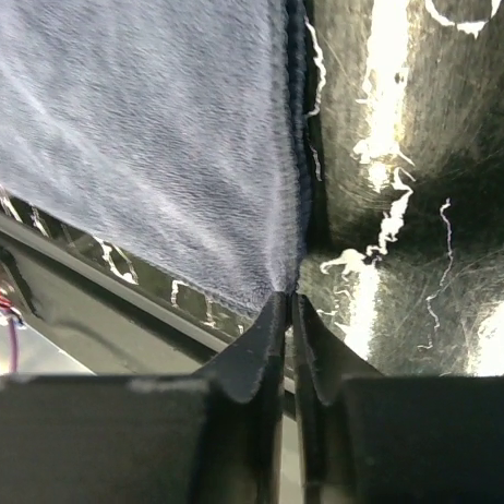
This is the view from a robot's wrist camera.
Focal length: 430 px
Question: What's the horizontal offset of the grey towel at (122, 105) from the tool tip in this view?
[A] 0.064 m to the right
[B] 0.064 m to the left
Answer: [B] 0.064 m to the left

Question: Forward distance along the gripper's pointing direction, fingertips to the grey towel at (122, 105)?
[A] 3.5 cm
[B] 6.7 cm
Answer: [B] 6.7 cm

